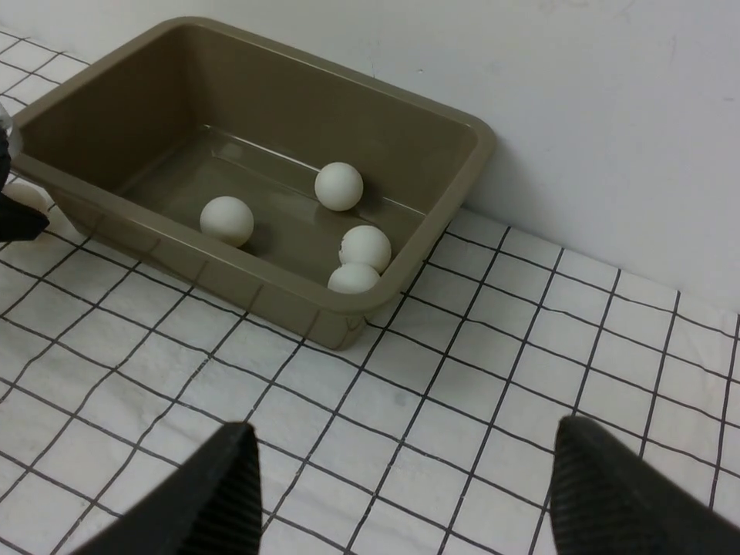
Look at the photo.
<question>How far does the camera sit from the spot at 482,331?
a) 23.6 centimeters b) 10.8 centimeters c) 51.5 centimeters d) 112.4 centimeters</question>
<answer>c) 51.5 centimeters</answer>
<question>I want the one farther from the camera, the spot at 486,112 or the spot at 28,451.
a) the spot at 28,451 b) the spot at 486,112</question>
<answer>b) the spot at 486,112</answer>
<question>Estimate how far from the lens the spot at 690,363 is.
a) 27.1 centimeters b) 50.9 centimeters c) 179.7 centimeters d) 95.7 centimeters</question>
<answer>b) 50.9 centimeters</answer>
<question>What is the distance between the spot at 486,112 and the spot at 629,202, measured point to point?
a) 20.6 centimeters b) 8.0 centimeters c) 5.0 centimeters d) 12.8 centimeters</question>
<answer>d) 12.8 centimeters</answer>
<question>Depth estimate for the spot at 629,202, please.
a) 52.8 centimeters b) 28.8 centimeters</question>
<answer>a) 52.8 centimeters</answer>
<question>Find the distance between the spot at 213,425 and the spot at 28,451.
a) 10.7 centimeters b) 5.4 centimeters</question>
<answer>a) 10.7 centimeters</answer>
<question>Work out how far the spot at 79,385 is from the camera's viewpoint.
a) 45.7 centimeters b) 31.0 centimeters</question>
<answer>a) 45.7 centimeters</answer>
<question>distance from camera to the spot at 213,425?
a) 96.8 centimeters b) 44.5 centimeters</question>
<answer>b) 44.5 centimeters</answer>
